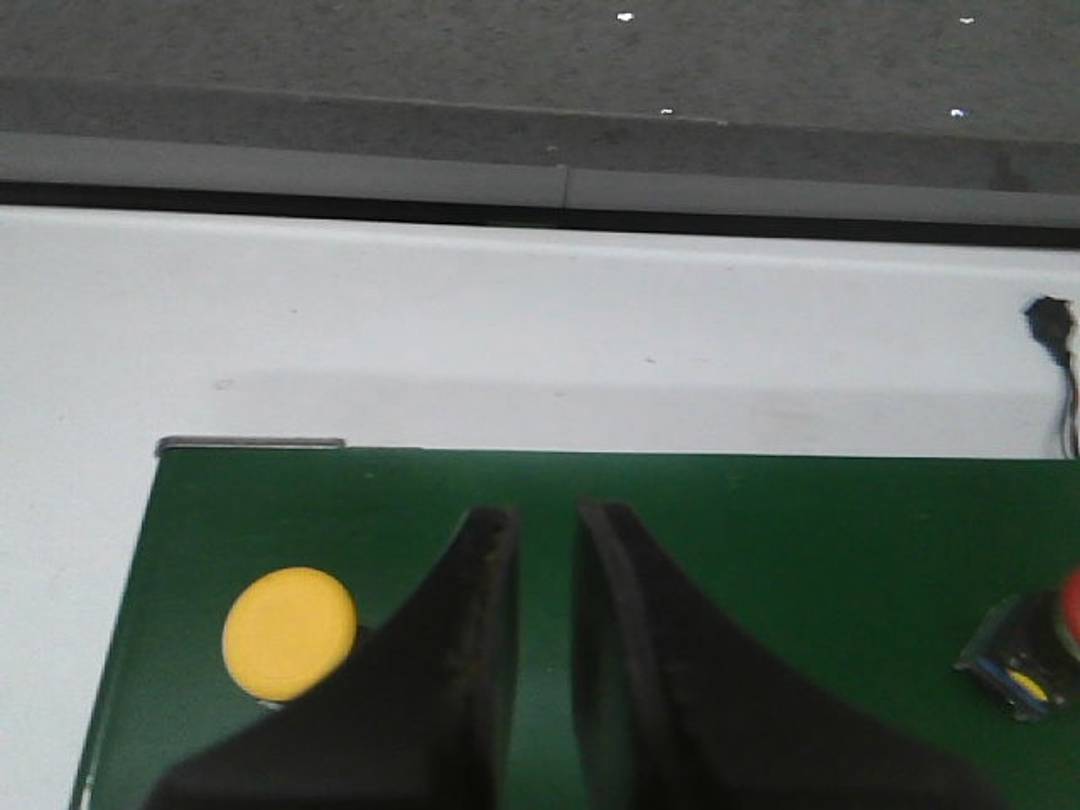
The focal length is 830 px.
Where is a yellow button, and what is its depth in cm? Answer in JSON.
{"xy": [291, 631], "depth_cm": 25.5}
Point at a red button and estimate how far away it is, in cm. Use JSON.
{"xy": [1033, 650], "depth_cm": 31.0}
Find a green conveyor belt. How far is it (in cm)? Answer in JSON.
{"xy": [777, 540], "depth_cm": 33.9}
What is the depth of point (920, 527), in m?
0.345
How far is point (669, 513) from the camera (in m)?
0.343
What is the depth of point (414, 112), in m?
0.425
